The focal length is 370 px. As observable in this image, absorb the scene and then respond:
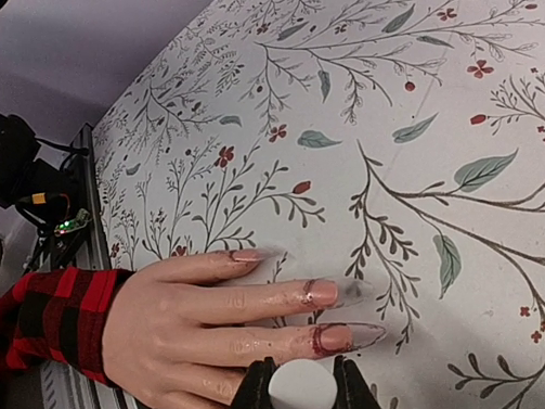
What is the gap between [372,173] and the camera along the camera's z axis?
7.07 inches

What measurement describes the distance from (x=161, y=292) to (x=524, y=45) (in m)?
0.24

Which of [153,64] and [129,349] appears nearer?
[129,349]

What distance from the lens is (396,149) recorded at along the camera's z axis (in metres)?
0.18

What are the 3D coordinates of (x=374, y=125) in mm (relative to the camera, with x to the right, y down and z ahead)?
(56, -43, 194)

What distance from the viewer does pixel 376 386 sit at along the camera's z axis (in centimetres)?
12.8

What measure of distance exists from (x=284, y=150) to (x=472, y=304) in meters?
0.15

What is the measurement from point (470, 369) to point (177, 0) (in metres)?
0.63

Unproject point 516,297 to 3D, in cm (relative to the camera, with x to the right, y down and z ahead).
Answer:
(8.8, 3.5, 11.2)

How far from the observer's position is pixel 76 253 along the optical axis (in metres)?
0.35

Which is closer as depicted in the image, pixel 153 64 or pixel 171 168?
pixel 171 168

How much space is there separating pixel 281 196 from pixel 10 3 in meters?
0.55

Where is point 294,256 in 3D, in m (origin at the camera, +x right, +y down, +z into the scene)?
(0.011, 0.026, 0.184)

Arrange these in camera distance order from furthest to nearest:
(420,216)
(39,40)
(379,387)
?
(39,40) > (420,216) > (379,387)

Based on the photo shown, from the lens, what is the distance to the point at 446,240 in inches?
5.50

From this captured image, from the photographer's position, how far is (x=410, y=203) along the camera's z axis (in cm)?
15.9

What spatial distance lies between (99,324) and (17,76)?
1.639 ft

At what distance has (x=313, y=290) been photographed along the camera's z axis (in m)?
0.14

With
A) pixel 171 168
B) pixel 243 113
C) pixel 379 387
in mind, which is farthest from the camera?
pixel 171 168

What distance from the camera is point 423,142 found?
0.17 m

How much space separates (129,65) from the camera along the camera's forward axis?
56.1 cm

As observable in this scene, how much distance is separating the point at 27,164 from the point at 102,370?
0.27m

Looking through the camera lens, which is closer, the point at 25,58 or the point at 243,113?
the point at 243,113
